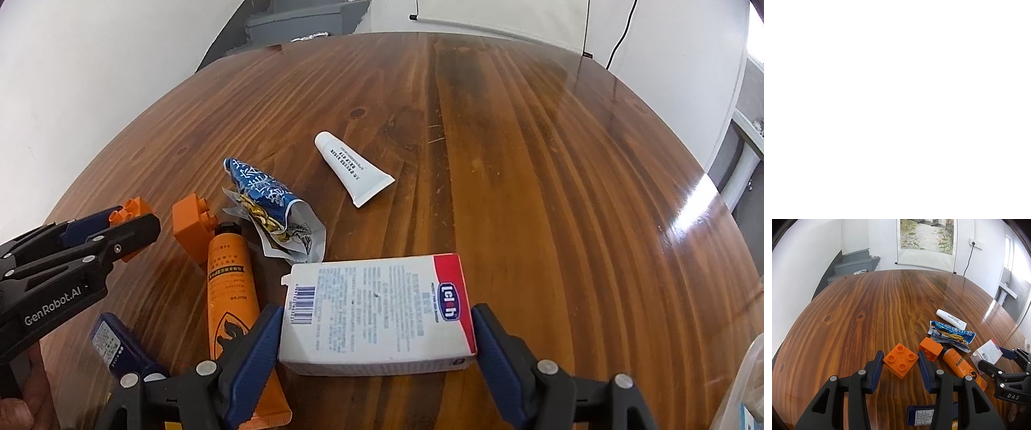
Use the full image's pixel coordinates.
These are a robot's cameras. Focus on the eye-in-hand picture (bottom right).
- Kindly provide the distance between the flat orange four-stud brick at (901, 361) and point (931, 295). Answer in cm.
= 27.2
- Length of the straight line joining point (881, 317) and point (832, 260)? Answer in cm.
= 194.0
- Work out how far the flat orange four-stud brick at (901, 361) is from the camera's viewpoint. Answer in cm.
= 10.6
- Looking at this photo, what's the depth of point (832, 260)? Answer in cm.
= 118.2
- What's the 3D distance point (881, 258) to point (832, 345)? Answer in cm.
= 145.4
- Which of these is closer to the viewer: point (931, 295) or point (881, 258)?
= point (931, 295)
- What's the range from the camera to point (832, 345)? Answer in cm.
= 17.0
